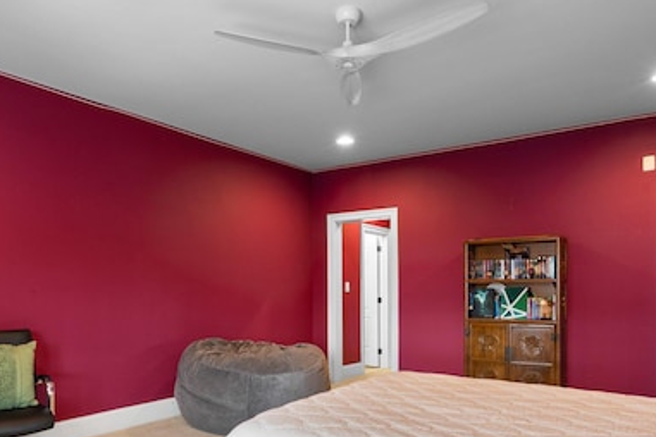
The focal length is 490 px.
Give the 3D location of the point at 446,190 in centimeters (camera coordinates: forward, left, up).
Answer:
(568, -129, 28)

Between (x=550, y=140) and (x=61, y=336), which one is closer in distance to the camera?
(x=61, y=336)

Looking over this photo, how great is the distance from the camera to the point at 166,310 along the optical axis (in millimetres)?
4539

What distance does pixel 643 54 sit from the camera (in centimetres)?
357

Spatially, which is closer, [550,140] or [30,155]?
[30,155]

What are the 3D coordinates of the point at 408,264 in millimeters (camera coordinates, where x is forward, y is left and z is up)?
(5778, -911, -552)

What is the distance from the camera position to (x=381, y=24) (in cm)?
303

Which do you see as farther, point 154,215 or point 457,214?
point 457,214

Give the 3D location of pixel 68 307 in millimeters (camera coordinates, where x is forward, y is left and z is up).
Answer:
(3747, 2120, -720)

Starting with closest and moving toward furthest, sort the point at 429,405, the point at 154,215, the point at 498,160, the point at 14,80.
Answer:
1. the point at 429,405
2. the point at 14,80
3. the point at 154,215
4. the point at 498,160

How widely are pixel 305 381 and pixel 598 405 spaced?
7.36 feet

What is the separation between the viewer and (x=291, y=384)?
3.87 metres

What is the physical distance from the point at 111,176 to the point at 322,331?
3.37 meters

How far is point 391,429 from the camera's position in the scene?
6.06 ft

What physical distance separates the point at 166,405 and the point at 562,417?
3.49 m

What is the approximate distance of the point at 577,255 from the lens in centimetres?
498

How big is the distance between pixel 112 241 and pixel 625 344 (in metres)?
4.71

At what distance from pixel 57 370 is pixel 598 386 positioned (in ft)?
15.8

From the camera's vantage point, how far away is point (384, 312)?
23.9ft

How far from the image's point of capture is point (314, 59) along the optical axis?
11.2 ft

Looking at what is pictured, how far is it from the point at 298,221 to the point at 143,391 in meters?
2.96

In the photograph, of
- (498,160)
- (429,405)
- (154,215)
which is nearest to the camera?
(429,405)

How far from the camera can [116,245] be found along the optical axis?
164 inches
